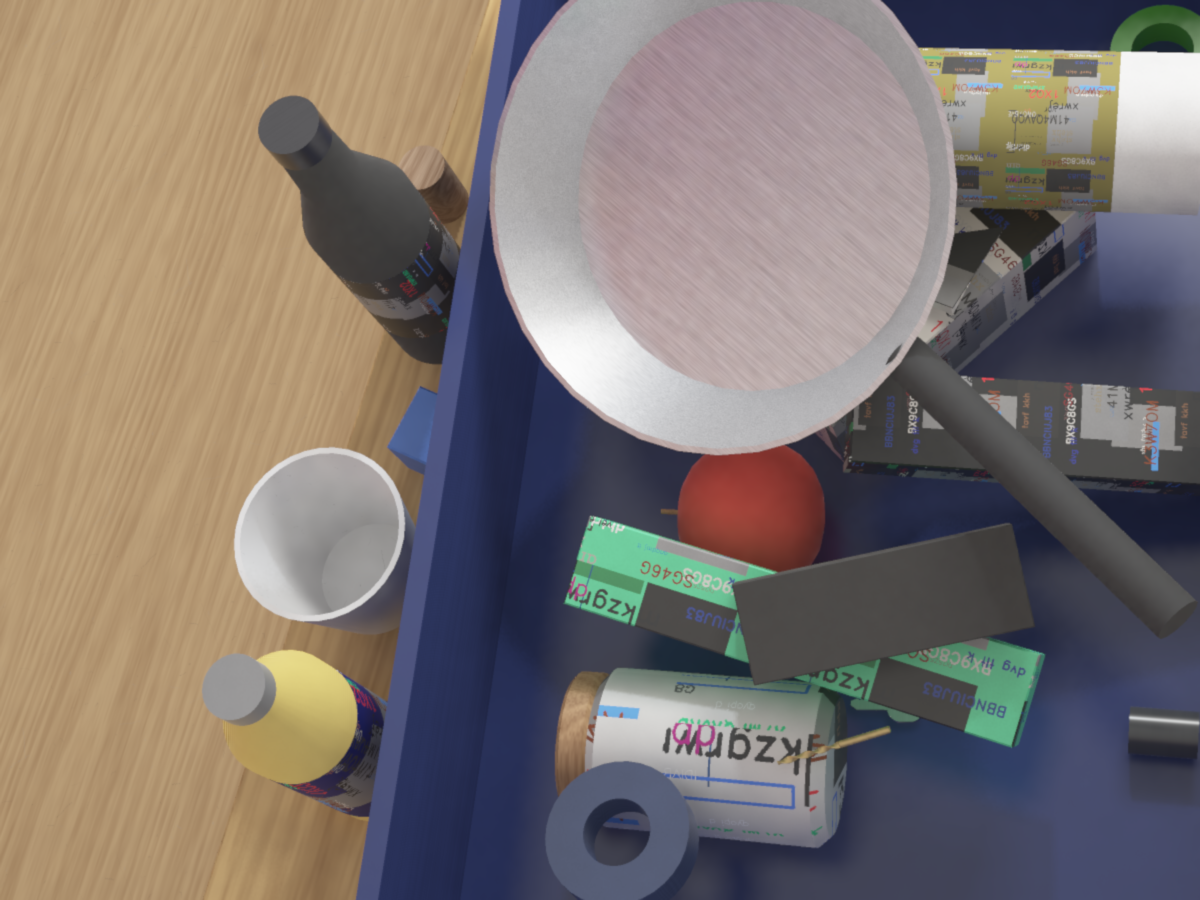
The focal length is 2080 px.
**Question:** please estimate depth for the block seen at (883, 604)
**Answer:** Roughly 36.6 inches from the viewpoint.

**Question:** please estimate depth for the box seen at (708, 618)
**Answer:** Roughly 38.3 inches from the viewpoint.

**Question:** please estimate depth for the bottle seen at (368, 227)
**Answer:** Roughly 40.1 inches from the viewpoint.

